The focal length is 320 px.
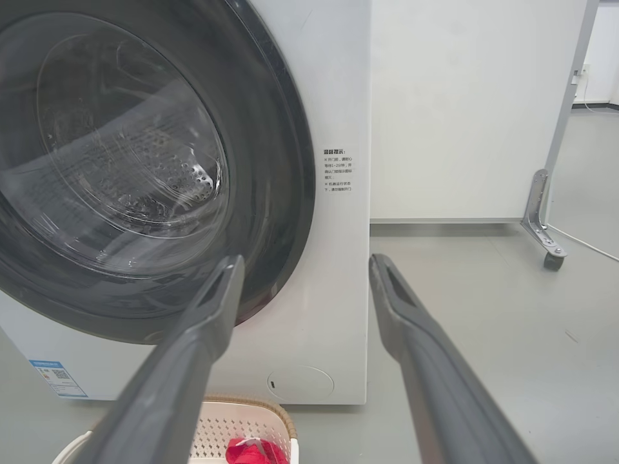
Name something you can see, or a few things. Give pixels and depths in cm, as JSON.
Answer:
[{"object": "basket", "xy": [240, 425], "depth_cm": 45.8}]

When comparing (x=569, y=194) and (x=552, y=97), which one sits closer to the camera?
(x=552, y=97)

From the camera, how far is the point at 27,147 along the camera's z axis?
16.37 inches

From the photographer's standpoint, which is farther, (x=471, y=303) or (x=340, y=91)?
(x=471, y=303)

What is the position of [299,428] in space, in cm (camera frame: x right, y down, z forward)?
(-1.7, 34.4, 53.4)

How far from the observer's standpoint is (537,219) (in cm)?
97.4

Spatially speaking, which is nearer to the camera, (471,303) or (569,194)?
(471,303)

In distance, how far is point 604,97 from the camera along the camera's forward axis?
246.2cm

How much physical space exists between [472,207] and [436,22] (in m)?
0.52

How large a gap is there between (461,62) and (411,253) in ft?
1.77

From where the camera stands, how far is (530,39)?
78.0cm

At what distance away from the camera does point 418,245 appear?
3.517ft

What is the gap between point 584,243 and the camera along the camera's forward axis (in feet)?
3.13

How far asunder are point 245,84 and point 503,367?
2.213ft

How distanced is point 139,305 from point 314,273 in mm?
245

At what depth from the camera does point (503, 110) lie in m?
0.86

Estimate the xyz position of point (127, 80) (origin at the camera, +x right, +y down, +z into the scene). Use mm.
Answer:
(-206, -172, 382)

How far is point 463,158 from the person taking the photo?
934 mm
